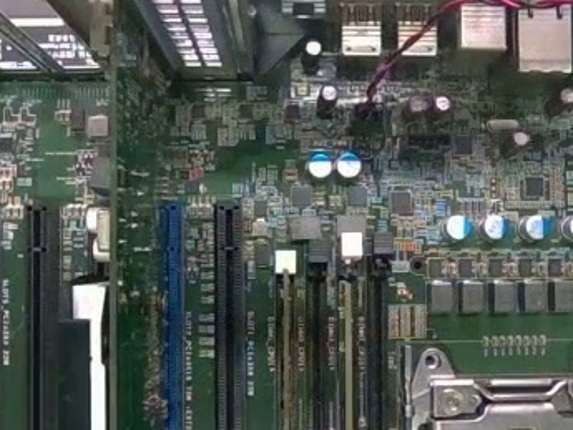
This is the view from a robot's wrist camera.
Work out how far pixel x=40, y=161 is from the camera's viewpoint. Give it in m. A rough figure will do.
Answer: 0.22 meters
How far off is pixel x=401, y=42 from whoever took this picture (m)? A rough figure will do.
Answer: 0.21 meters
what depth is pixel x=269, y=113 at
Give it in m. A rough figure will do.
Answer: 0.22 meters
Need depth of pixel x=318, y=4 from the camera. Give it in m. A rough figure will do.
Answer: 0.20 meters
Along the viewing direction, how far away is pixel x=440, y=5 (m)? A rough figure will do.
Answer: 0.21 meters
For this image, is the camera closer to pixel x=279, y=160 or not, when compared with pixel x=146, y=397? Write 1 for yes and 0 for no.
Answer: 0
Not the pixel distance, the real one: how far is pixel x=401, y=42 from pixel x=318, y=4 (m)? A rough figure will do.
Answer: 0.03 meters
